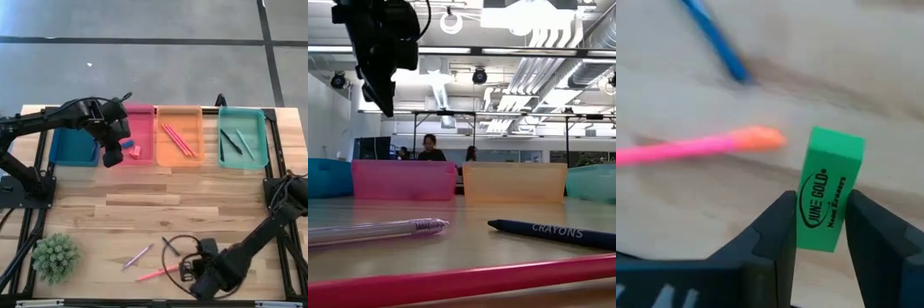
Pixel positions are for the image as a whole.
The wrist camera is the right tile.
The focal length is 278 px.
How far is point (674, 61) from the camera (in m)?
0.160
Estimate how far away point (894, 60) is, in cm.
13.3
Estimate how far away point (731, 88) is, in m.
0.156
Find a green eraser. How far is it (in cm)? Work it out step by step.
Position in the image: (827, 188)
Edge pixels: (799, 185), (848, 197)
Apparent size = √((848 - 799)² + (197 - 185)²) = 50 px
Actual size ≈ 1.7 cm
Distance = focal length × actual size / apparent size = 278 × 1.7 / 50 = 9.5 cm
